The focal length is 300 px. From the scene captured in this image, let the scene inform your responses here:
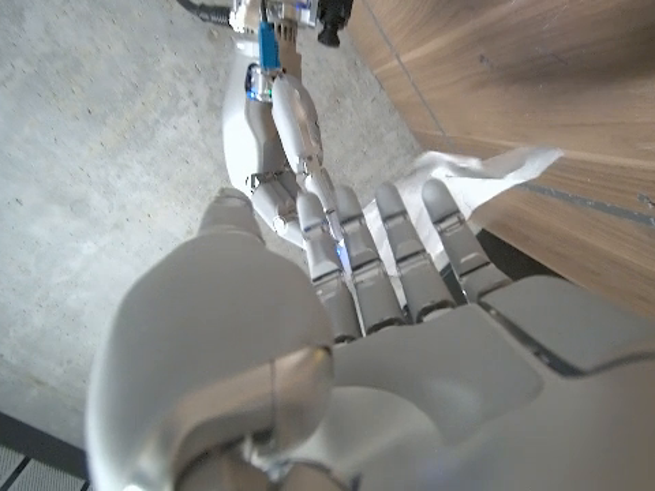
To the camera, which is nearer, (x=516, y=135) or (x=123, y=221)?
(x=516, y=135)

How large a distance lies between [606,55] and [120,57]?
946 millimetres

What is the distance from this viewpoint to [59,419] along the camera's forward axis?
107.5 centimetres

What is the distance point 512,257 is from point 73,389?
1423 millimetres

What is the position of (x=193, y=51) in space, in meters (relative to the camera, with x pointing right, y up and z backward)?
(-0.332, 0.444, -0.787)

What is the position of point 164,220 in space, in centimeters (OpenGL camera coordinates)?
(-46.9, 6.6, -90.9)

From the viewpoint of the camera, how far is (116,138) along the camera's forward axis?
0.832 meters

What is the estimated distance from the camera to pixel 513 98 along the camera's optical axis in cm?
38.6

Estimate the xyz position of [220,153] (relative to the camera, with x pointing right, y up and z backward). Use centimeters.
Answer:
(-29.4, 23.4, -86.6)

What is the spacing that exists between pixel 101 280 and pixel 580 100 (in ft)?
3.788

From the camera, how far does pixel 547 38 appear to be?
11.22 inches

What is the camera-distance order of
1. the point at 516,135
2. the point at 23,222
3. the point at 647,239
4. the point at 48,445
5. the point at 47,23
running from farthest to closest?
the point at 48,445 > the point at 23,222 > the point at 47,23 > the point at 516,135 > the point at 647,239

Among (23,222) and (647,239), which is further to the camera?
(23,222)

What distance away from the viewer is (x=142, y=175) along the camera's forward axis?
2.840 feet

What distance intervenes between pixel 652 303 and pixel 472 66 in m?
0.401

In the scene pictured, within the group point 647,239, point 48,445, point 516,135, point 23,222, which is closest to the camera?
point 647,239

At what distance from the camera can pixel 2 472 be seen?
0.939m

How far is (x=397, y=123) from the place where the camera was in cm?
87.4

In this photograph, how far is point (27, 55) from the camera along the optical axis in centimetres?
75.9

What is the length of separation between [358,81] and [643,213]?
2.258 feet

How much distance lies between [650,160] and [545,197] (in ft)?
0.679

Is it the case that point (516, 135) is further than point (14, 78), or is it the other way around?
point (14, 78)

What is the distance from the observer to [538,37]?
293 millimetres
